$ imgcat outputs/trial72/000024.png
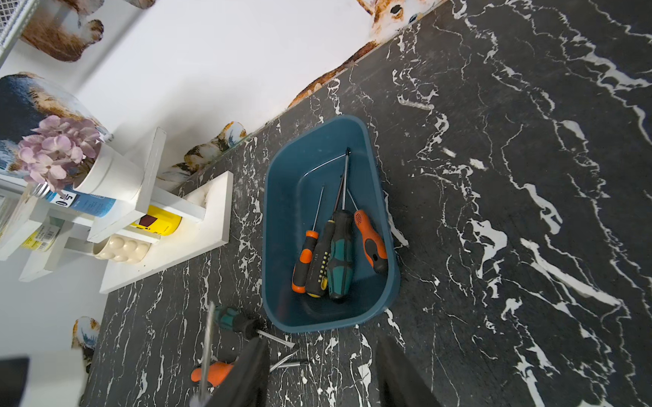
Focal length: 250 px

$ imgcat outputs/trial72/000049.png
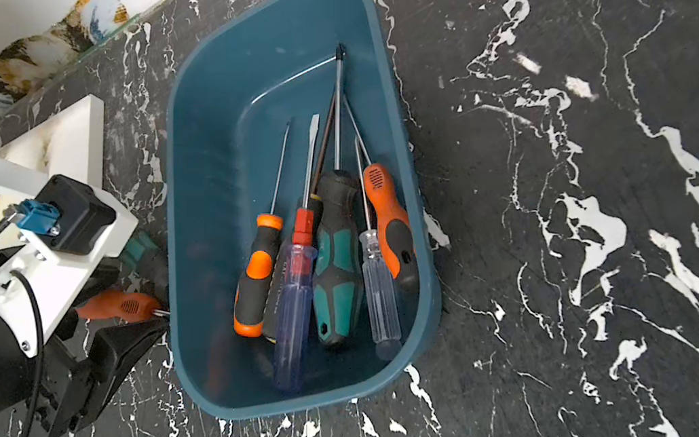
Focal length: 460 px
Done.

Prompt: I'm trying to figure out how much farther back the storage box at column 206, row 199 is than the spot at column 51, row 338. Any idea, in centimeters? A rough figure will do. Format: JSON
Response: {"answer_cm": 5}

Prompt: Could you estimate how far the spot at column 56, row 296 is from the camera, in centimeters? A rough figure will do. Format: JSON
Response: {"answer_cm": 28}

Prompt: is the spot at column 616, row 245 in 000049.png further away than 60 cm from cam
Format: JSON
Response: {"answer": false}

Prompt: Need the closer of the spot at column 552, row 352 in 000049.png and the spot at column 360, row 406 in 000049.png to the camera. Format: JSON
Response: {"answer": "spot at column 552, row 352 in 000049.png"}

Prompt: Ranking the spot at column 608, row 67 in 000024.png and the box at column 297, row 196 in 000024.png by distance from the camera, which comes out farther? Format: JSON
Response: {"answer": "box at column 297, row 196 in 000024.png"}

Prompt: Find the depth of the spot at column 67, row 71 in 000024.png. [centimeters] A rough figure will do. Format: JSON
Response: {"answer_cm": 45}

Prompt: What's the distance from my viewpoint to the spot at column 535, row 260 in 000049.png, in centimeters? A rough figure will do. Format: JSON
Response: {"answer_cm": 26}

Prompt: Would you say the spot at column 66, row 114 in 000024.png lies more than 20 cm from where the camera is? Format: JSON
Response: {"answer": true}

